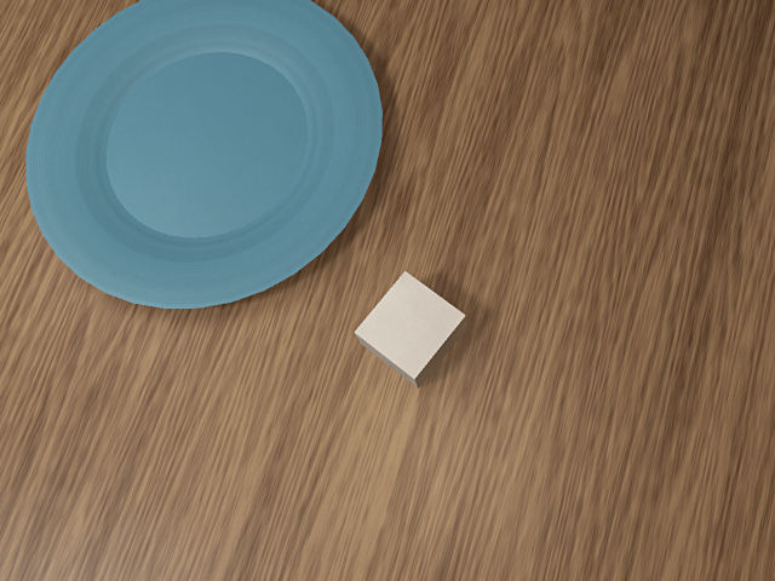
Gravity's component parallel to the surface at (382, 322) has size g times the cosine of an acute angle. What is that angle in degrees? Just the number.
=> 90
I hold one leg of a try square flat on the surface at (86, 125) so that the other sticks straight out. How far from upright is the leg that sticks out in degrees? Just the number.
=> 16
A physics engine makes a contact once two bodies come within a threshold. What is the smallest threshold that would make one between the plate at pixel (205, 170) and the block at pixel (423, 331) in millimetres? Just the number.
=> 55
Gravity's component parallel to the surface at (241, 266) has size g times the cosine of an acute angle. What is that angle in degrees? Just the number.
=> 80
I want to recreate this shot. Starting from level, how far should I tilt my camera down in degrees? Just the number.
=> 71
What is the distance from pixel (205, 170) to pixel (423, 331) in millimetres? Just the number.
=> 201
